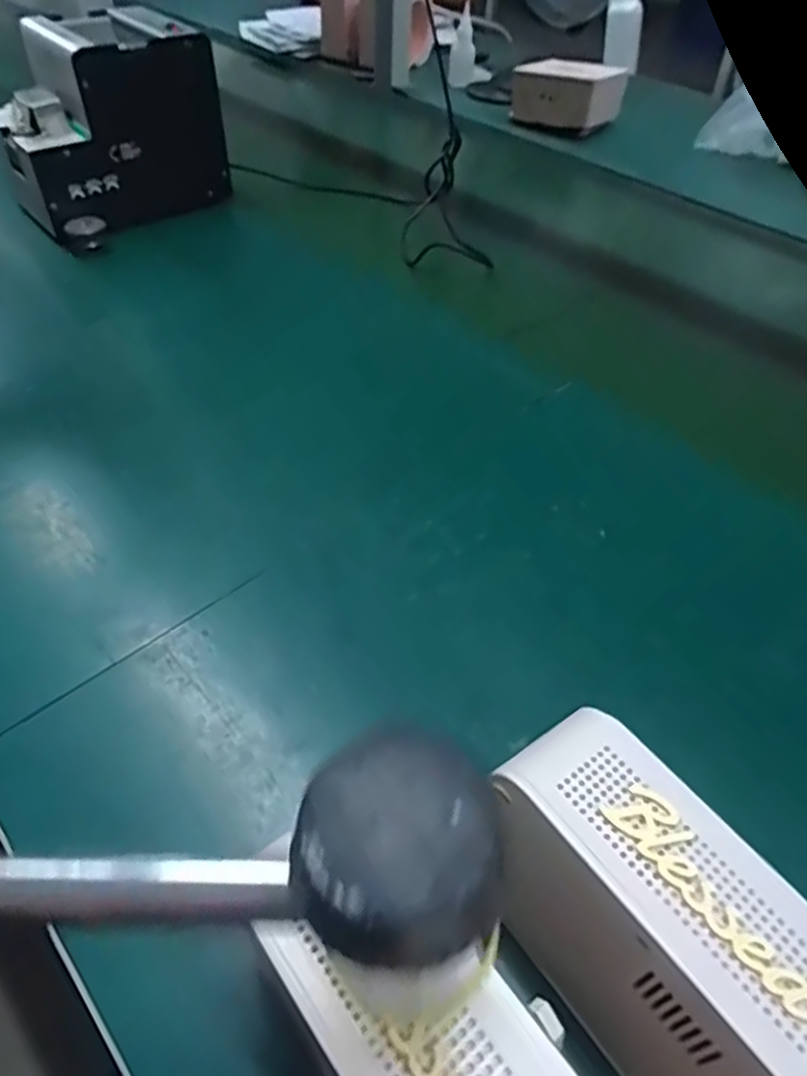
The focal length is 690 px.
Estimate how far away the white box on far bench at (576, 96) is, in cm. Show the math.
Edges: (511, 88), (622, 102)
Actual size ≈ 15.1 cm
Apparent size = sqrt((622 - 511)^2 + (102 - 88)^2) = 112 px
Distance = focal length * actual size / apparent size = 690 * 15.1 / 112 = 93.0 cm
